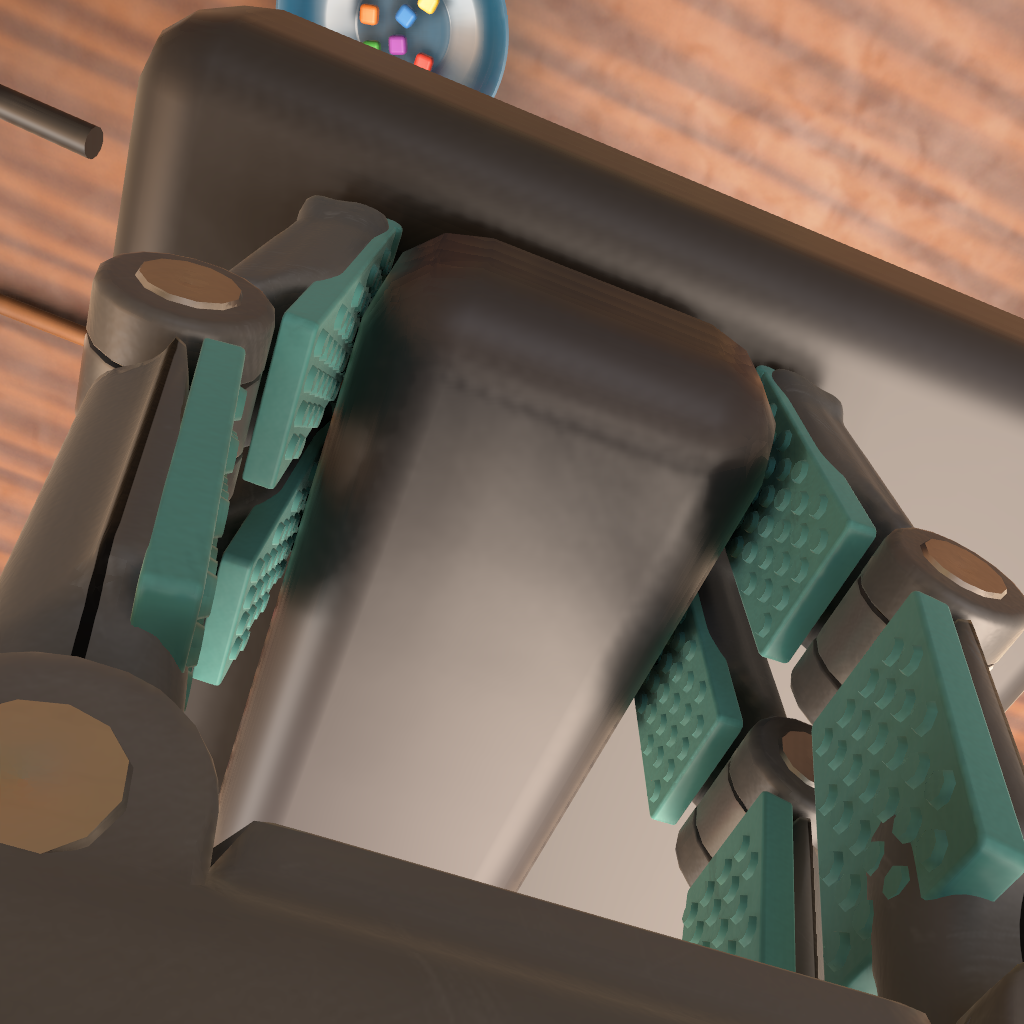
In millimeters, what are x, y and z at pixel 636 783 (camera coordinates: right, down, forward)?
(25, 54, 182)

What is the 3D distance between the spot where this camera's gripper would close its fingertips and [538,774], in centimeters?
4.2

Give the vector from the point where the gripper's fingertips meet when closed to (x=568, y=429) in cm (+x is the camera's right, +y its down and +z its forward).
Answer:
(0.5, -0.6, -2.5)

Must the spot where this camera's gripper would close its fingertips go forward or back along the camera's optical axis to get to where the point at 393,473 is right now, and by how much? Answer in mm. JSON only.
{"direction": "back", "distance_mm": 20}

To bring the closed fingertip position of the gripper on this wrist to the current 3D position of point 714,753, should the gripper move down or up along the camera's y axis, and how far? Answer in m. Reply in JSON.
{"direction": "down", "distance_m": 0.033}

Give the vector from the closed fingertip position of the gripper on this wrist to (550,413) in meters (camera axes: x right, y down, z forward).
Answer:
(0.003, -0.008, -0.025)

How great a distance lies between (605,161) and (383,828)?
107 millimetres

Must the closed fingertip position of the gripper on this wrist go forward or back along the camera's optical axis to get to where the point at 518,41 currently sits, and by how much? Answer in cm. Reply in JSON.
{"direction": "forward", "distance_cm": 50.0}

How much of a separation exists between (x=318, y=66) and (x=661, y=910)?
179 mm

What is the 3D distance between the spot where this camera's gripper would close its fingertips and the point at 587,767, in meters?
0.044

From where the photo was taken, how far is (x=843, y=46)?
24.44 inches

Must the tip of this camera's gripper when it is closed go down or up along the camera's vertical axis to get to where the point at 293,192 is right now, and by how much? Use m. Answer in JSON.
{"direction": "up", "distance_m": 0.041}

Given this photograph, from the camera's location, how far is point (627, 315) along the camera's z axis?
11.0 centimetres

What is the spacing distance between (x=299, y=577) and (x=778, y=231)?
0.296 feet

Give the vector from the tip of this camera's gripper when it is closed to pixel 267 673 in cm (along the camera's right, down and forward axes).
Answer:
(-3.7, 2.7, 0.3)

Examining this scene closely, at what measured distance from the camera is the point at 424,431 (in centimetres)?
10.5

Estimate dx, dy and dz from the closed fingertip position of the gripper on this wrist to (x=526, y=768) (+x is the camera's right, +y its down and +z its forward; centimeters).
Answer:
(0.1, 4.1, 0.3)

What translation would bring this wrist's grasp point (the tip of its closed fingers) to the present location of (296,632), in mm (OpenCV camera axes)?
(-31, 20, -4)

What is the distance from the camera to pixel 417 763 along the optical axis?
13.3cm

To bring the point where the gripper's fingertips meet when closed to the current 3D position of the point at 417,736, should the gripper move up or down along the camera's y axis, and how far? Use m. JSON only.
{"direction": "down", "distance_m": 0.035}
